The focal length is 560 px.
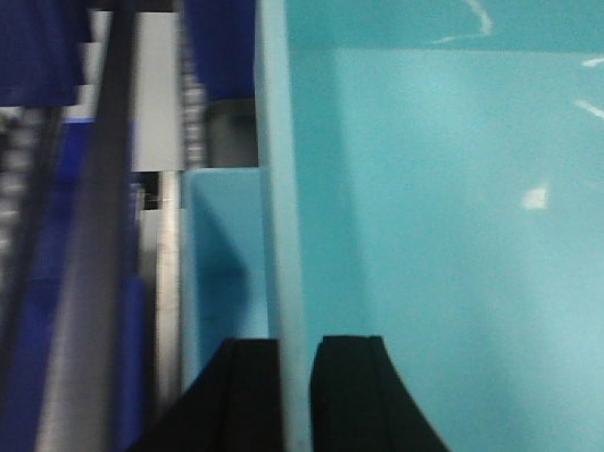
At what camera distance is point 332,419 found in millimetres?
84

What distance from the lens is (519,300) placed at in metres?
0.207

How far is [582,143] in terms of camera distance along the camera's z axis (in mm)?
225

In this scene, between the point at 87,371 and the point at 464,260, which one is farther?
the point at 87,371

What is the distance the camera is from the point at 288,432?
0.278ft

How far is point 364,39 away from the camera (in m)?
0.223

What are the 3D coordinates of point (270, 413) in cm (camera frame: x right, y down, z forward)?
(-0.5, 2.9, 8.8)

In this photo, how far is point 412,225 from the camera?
21.0cm

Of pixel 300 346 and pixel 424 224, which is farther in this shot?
pixel 424 224

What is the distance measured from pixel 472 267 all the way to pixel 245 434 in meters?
0.143

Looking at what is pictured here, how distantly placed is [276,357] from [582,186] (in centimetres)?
17.0

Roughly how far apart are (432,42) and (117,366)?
11.00 inches

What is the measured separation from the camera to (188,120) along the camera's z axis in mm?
635

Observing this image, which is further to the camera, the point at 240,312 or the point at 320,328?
the point at 240,312

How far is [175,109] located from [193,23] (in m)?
0.136

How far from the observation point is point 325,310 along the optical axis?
0.653 ft

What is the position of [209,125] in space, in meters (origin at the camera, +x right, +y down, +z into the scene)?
(-0.103, -0.113, 0.624)

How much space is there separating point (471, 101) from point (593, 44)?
0.191 ft

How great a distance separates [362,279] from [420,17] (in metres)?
0.104

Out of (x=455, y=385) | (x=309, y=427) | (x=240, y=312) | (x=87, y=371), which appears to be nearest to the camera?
(x=309, y=427)

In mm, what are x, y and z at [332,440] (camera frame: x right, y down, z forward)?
(4, 30, 80)

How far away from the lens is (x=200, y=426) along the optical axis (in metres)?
0.081

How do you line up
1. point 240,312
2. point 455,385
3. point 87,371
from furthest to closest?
point 240,312
point 87,371
point 455,385
